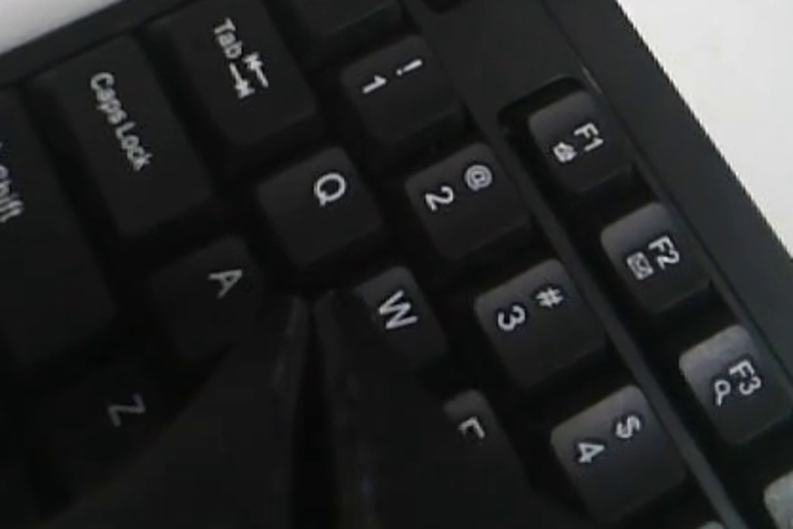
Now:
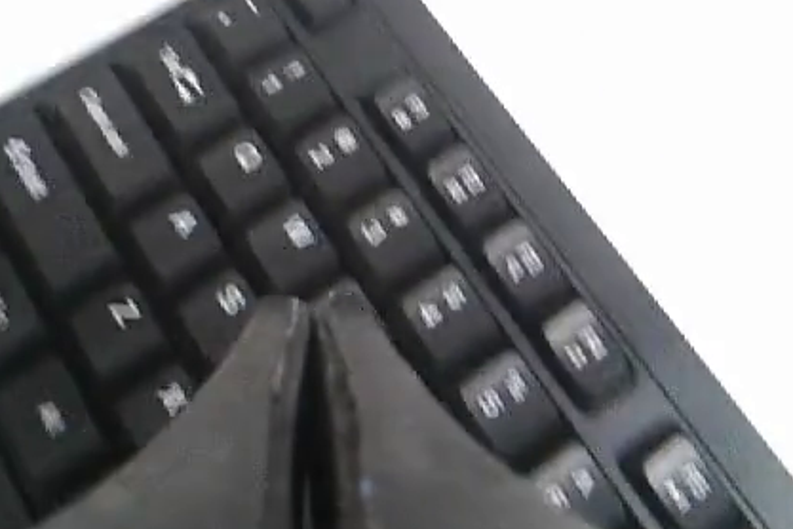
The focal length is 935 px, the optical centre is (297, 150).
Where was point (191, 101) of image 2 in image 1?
[250, 98]
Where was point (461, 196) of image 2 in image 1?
[648, 284]
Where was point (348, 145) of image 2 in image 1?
[481, 184]
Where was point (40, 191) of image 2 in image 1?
[15, 216]
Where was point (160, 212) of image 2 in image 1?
[193, 261]
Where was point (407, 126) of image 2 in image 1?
[572, 166]
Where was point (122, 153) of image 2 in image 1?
[142, 168]
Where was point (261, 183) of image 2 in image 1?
[347, 235]
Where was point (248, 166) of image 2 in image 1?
[329, 206]
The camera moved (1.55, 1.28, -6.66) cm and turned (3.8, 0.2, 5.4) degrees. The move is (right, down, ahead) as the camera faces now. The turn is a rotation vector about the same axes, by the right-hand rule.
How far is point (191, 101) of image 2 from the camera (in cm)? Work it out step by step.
In image 1: (250, 98)
Lens distortion: small
With the camera's turn undone = (250, 98) rotated by (-3.8, -0.2, -5.4) degrees = (245, 165)
Parallax in y = 165 − 101 = 64 px
Pixels from centre = 165 − 150 = 15 px
Depth = (focal length × move down − pixels from centre × move ahead) ÷ parallax = (935 × 1.28 − 15 × (-6.66)) ÷ 64 = (1196.8 − (-99.9)) ÷ 64 = 1296.7 ÷ 64 = 20.3 cm
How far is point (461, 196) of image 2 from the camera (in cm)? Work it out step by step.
In image 1: (648, 284)
Lens distortion: small
With the camera's turn undone = (648, 284) rotated by (-3.8, -0.2, -5.4) degrees = (662, 314)
Parallax in x = 662 − 461 = 201 px
Pixels from centre = 662 − 297 = 365 px
Depth = (focal length × move right − pixels from centre × move ahead) ÷ parallax = (935 × 1.55 − 365 × (-6.66)) ÷ 201 = (1449.25 − (-2430.9)) ÷ 201 = 3880.15 ÷ 201 = 19.3 cm
